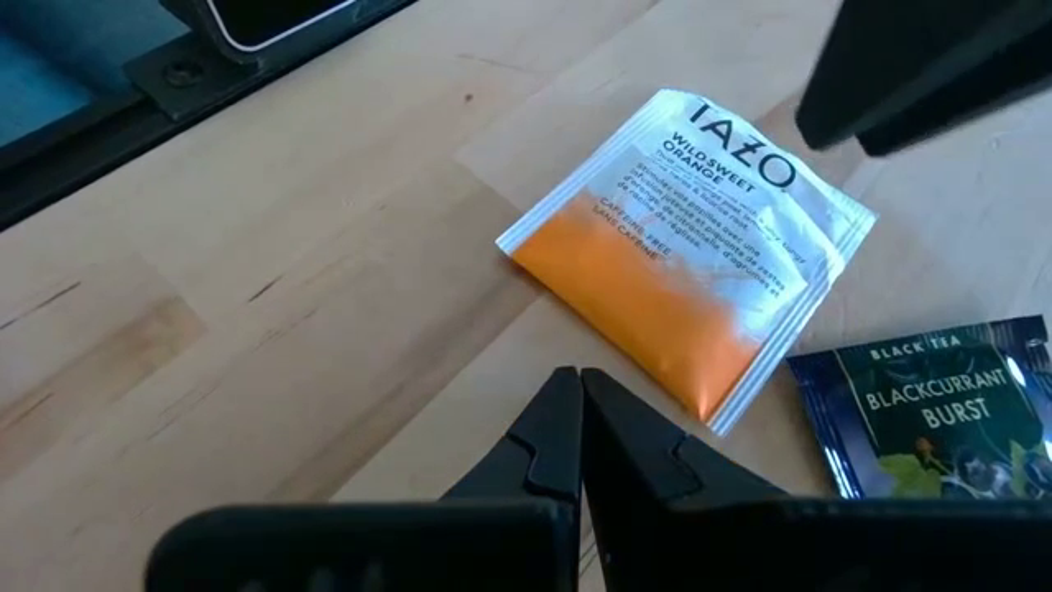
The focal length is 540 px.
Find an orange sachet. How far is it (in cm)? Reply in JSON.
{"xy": [691, 247], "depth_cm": 11.9}
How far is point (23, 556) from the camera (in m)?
0.083
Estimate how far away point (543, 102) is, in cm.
13.8
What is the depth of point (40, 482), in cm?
8.8
